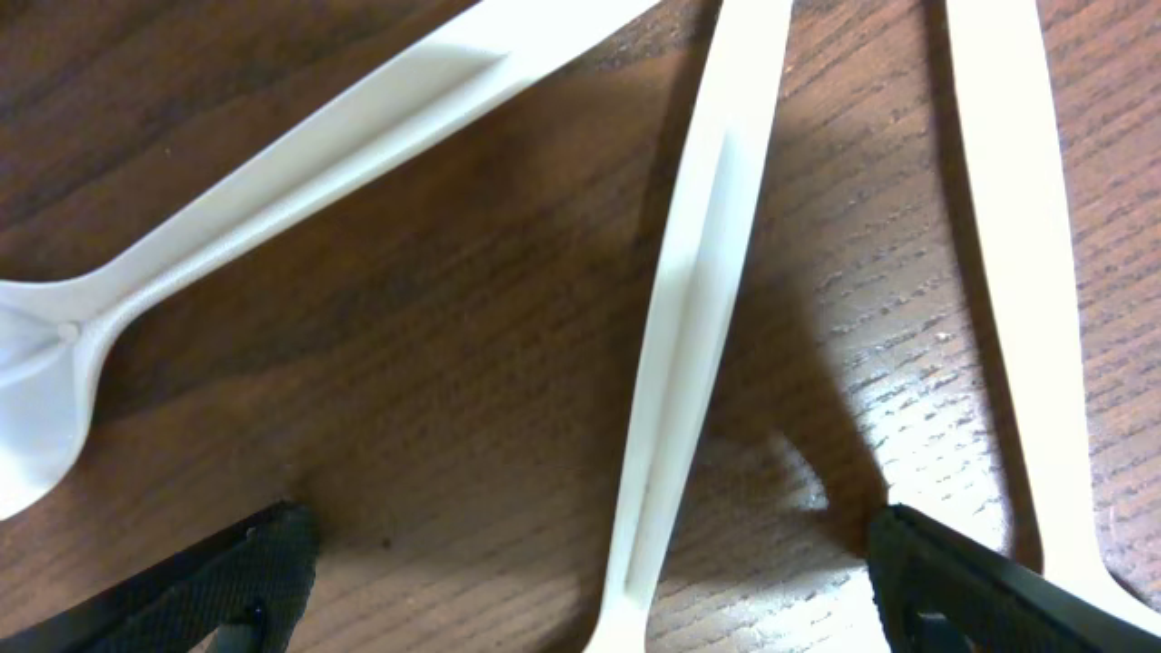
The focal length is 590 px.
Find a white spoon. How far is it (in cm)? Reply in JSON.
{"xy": [722, 156], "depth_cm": 8.0}
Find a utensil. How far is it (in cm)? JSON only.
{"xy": [998, 42], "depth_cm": 7.7}
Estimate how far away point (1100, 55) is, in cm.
8.0
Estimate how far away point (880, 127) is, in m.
0.082
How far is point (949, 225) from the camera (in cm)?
8.5
